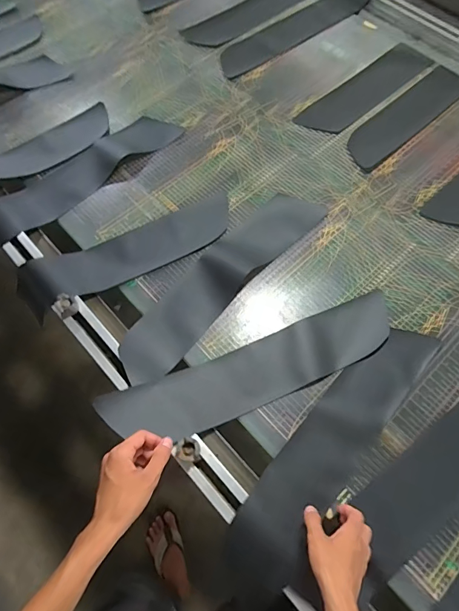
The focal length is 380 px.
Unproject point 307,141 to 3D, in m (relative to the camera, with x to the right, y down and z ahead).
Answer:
(0.197, -0.411, 0.958)

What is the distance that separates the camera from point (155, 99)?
1.020 meters

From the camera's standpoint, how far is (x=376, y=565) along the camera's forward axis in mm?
591

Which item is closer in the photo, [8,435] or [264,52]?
[264,52]

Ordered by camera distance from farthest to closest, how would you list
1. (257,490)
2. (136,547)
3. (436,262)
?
(136,547) → (436,262) → (257,490)

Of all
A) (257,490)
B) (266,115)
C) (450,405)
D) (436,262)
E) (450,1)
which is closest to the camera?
(257,490)

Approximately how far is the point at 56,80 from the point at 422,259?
3.551 feet

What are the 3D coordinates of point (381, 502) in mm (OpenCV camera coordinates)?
(249, 323, 625)

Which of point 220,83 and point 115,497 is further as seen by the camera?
point 220,83

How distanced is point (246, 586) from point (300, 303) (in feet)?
1.578

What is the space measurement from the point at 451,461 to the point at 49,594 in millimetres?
621

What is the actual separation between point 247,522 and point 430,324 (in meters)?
0.498

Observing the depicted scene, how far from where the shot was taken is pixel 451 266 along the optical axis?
0.804 metres

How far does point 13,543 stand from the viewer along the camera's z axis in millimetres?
1307

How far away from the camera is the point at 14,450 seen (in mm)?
1347

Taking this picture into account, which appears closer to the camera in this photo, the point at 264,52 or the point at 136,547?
the point at 264,52

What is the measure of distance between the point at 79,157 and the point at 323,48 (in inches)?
30.32

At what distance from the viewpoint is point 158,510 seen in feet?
4.381

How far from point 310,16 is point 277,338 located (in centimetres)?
106.3

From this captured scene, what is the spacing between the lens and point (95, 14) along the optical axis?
47.14 inches

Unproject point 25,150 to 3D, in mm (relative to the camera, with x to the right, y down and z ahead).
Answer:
(-502, -383, 940)

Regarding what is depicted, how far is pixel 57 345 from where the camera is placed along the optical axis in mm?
1531

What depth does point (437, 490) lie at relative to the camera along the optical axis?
0.633 meters
